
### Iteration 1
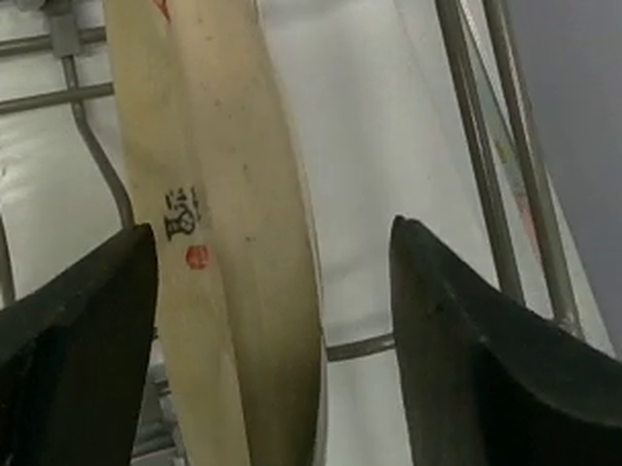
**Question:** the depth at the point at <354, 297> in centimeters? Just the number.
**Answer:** 25.9

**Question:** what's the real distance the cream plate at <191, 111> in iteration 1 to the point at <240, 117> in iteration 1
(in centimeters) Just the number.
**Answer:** 0.7

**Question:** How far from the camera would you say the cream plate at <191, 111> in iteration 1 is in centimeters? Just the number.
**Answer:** 11.2


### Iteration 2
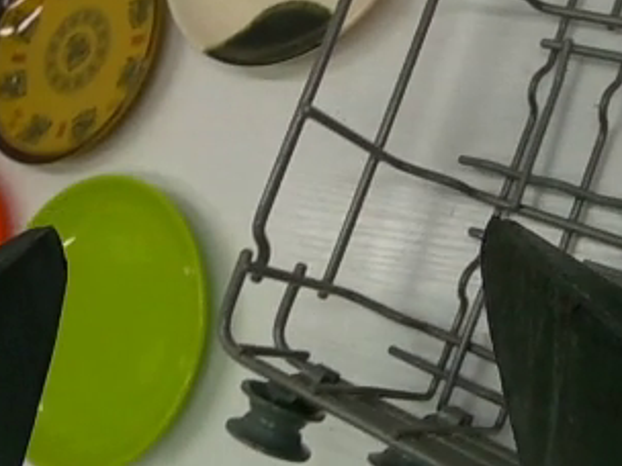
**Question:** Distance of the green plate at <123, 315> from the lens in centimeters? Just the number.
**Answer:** 41.5

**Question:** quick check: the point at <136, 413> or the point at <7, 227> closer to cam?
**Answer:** point at <136, 413>

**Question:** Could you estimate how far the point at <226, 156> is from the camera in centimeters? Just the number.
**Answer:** 40.5

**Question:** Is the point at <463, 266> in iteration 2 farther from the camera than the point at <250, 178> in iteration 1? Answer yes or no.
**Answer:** Yes.


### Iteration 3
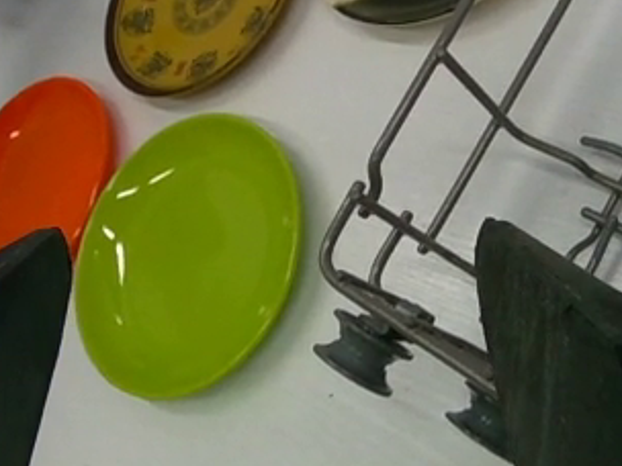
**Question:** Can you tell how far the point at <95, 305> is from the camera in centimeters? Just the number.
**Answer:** 44.7

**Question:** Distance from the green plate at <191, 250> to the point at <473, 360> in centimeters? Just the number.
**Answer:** 21.5


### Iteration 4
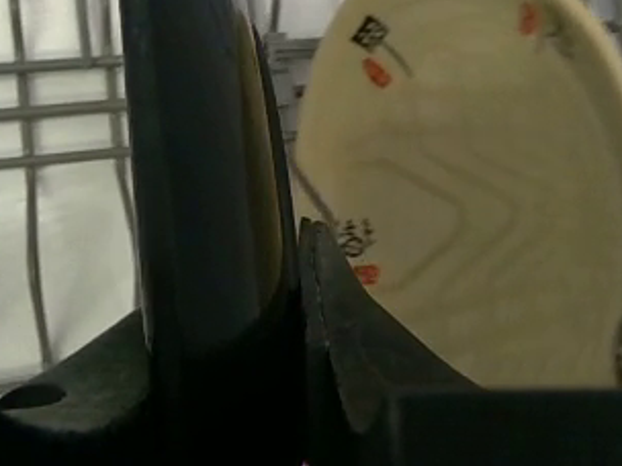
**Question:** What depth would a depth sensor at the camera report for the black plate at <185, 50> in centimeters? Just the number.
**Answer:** 10.3

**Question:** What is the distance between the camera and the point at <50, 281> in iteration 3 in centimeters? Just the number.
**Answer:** 13.8

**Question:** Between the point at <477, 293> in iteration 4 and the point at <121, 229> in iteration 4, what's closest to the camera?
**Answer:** point at <477, 293> in iteration 4

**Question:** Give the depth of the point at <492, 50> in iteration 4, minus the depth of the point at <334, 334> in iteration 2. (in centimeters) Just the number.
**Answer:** -14.9

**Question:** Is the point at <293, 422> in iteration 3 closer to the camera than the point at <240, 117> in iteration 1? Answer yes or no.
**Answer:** No.

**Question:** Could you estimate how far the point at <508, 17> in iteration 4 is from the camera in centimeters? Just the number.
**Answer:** 19.8

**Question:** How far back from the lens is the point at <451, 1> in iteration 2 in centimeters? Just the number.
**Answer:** 35.4

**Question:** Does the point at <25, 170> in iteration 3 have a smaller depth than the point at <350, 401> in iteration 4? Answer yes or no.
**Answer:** No.

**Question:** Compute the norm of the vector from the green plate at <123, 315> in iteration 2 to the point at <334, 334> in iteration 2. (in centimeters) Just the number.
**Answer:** 12.0

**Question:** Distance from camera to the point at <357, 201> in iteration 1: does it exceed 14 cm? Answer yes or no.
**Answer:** Yes.

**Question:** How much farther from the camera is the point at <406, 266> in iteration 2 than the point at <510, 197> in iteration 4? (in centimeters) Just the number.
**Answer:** 13.1

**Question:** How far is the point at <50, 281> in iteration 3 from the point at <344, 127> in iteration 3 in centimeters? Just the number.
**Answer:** 27.7

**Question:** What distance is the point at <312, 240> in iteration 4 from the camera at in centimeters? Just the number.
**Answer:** 13.2

